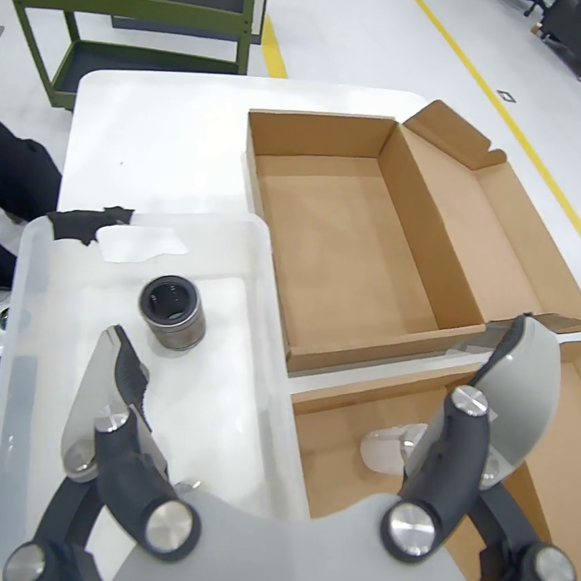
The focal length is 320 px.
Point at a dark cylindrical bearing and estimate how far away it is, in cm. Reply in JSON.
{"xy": [170, 304], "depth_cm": 30.5}
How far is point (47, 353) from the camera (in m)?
0.302
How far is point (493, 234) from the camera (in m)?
0.465
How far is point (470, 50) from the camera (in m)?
2.070
